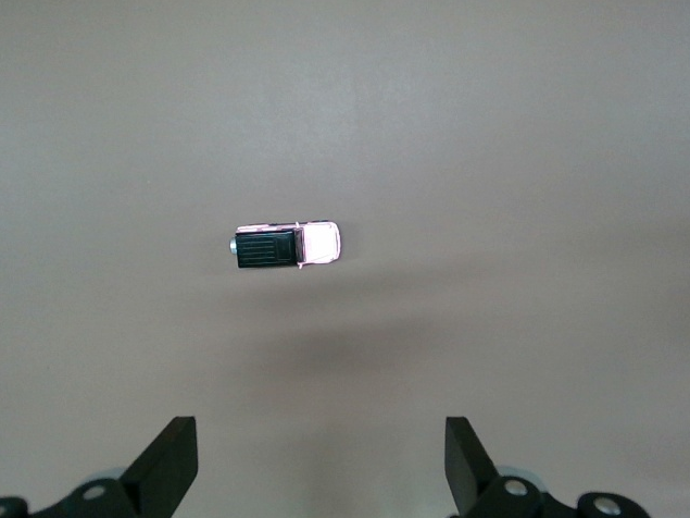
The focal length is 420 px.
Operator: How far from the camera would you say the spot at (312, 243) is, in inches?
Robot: Looks like 20.3 in.
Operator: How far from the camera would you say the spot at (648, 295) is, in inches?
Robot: Looks like 21.9 in.
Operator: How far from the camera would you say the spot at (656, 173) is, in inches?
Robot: Looks like 20.7 in.
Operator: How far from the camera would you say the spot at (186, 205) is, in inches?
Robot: Looks like 21.0 in.
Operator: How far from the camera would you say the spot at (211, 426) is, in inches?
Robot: Looks like 23.2 in.
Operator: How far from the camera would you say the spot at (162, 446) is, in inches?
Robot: Looks like 5.0 in.
